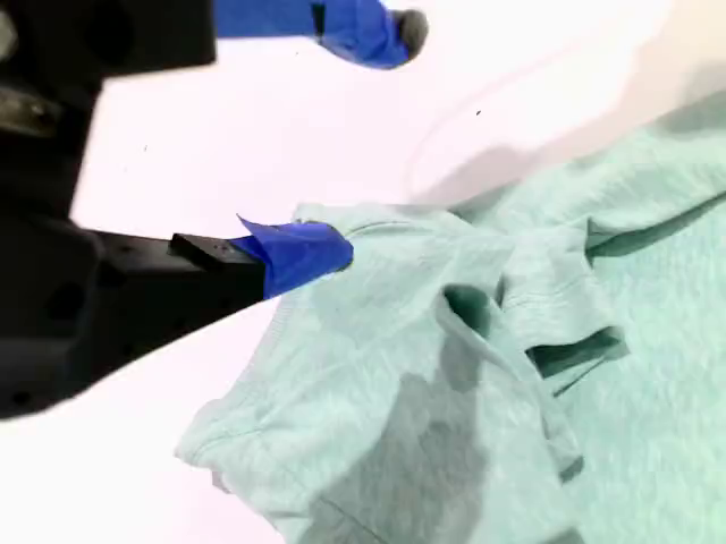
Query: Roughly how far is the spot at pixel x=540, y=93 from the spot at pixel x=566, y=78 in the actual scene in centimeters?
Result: 0.8 cm
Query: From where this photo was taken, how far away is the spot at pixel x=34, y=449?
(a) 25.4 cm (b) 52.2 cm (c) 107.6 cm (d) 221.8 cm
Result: (a)
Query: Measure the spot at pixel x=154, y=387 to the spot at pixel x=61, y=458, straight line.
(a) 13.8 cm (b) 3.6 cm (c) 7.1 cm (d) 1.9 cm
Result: (c)
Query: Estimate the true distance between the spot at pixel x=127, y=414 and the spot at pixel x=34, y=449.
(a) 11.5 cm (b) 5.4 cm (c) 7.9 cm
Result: (c)
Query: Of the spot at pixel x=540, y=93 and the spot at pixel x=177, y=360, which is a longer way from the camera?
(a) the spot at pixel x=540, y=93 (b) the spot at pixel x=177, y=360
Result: (b)
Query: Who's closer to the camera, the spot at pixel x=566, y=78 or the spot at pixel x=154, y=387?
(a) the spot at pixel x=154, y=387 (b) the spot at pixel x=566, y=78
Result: (b)
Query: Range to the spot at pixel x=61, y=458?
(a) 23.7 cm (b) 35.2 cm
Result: (a)
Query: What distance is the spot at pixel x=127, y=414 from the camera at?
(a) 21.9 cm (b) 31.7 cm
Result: (a)
